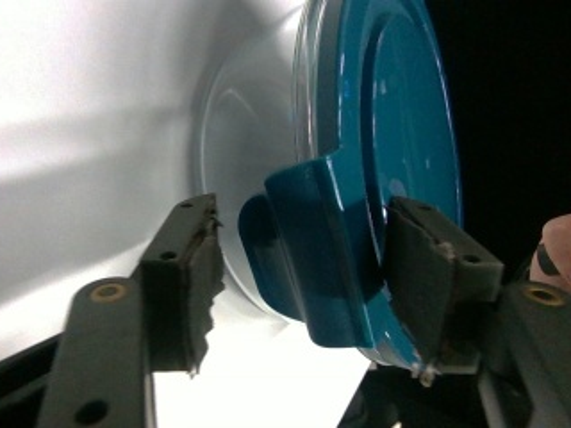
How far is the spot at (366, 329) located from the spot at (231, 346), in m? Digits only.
0.080

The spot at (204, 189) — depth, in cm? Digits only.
14.7

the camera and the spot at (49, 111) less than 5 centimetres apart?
no

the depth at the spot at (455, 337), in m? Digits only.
0.074

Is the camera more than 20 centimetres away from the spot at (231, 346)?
no

